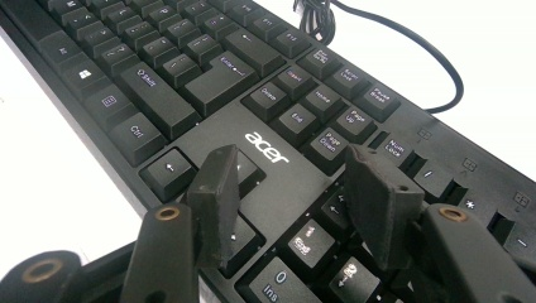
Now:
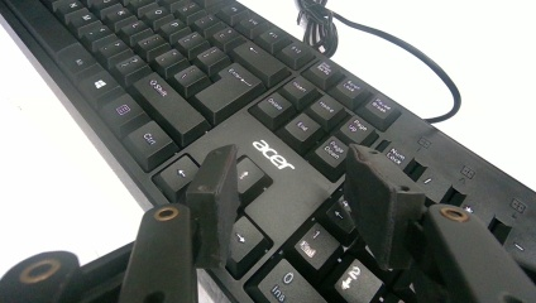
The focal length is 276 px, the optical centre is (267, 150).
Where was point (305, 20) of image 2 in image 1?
[301, 7]
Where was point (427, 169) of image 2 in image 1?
[428, 162]
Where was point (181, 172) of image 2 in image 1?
[169, 166]
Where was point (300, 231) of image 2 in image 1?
[294, 227]
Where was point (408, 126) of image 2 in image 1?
[408, 117]
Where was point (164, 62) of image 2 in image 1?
[153, 51]
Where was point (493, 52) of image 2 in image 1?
[497, 39]
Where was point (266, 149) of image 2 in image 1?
[259, 142]
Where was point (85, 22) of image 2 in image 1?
[69, 8]
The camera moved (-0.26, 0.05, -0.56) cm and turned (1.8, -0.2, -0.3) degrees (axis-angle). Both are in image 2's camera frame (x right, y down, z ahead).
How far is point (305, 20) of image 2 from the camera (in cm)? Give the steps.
Same point in image 1: (301, 7)
Lens distortion: small
Corrected for the turn = (301, 7) rotated by (-1.8, 0.2, 0.3) degrees = (302, 18)
Disparity in x = 302 - 305 = -3 px, too small to triangulate
Depth by eye ≈ 22.4 cm
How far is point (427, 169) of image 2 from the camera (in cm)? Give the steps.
Same point in image 1: (428, 162)
Lens distortion: small
Corrected for the turn = (428, 162) rotated by (-1.8, 0.2, 0.3) degrees = (430, 172)
Disparity in x = 430 - 427 = 3 px, too small to triangulate
Depth by eye ≈ 12.4 cm
